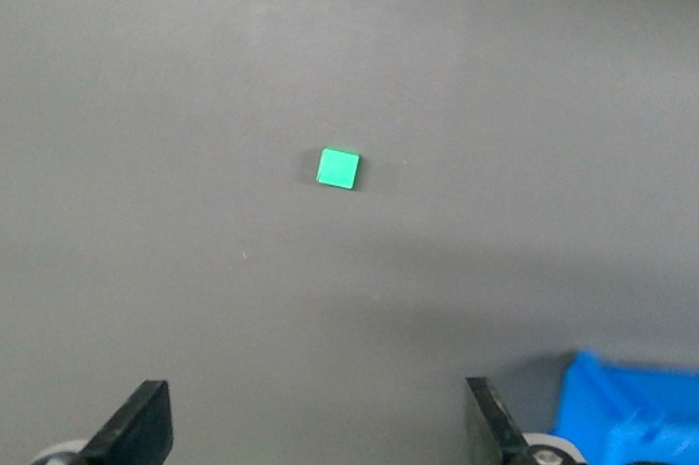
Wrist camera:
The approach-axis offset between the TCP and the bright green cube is 382 mm.
